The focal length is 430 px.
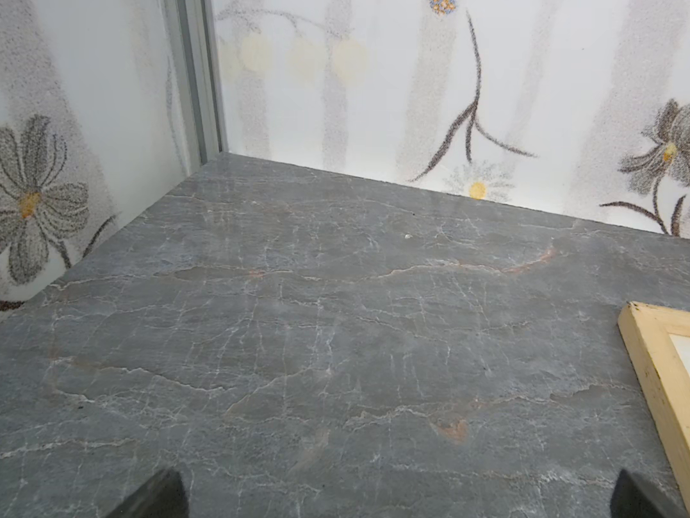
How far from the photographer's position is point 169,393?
25.3cm

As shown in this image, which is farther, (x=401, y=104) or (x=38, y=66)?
(x=401, y=104)

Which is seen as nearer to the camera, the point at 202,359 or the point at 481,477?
the point at 481,477

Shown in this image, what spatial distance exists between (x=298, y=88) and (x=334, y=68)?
0.155ft

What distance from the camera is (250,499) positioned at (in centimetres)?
20.9

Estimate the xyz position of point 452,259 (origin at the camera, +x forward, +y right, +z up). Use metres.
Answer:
(0.357, 0.093, -0.001)

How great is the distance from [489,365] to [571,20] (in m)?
0.314

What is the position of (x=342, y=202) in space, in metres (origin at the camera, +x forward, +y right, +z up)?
(0.426, 0.001, 0.052)

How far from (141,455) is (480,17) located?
1.361 feet

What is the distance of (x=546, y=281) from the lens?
33.8 cm

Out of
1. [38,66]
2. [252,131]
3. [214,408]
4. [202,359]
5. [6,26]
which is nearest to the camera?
[214,408]

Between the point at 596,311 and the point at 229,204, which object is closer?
the point at 596,311

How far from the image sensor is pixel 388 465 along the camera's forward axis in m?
0.221

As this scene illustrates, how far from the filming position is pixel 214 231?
0.377 meters

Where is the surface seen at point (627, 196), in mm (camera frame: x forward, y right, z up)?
(432, 310, 64)

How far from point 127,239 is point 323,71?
24.3 centimetres

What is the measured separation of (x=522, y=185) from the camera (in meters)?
0.458

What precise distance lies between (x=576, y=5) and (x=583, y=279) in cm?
23.6

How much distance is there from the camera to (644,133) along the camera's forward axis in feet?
1.307

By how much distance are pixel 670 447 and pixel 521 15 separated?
13.89 inches

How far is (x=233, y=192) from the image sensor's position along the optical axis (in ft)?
1.413

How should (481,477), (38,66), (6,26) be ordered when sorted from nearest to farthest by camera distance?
(481,477), (6,26), (38,66)

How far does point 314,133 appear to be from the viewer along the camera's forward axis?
493 mm
